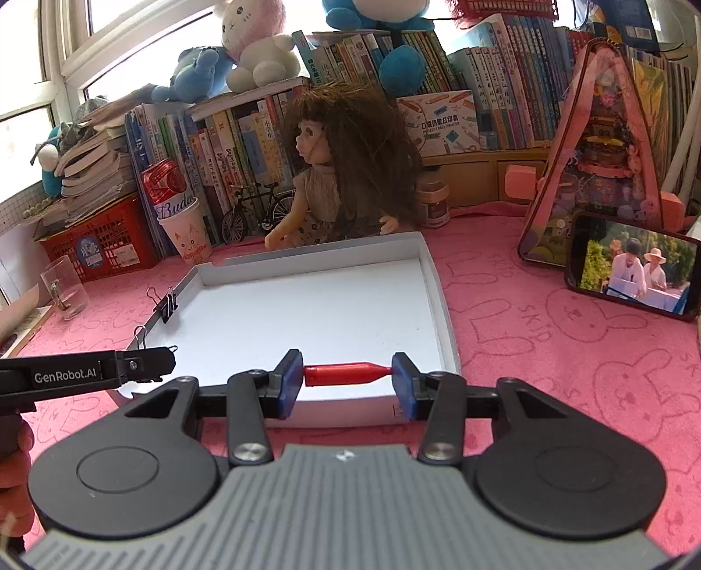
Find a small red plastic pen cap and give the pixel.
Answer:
(346, 373)

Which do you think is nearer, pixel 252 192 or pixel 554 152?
pixel 554 152

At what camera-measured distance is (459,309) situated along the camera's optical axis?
294mm

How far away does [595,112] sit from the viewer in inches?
8.29

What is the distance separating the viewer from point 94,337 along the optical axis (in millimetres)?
371

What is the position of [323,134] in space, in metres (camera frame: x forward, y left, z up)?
(0.369, 0.028, 0.174)

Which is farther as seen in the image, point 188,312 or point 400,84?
point 400,84

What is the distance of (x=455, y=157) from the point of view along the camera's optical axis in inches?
17.59

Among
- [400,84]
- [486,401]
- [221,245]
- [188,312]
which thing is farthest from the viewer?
[221,245]

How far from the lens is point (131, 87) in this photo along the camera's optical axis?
0.605m

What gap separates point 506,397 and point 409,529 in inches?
2.06

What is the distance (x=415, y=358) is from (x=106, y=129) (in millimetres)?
623

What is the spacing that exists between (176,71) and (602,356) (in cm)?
76.9

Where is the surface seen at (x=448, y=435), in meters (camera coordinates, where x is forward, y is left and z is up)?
(0.062, -0.022, -0.033)

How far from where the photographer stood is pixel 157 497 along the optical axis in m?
0.038

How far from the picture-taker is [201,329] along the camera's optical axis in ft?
1.108

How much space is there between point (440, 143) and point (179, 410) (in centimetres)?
48.4

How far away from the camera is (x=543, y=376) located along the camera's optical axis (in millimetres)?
205
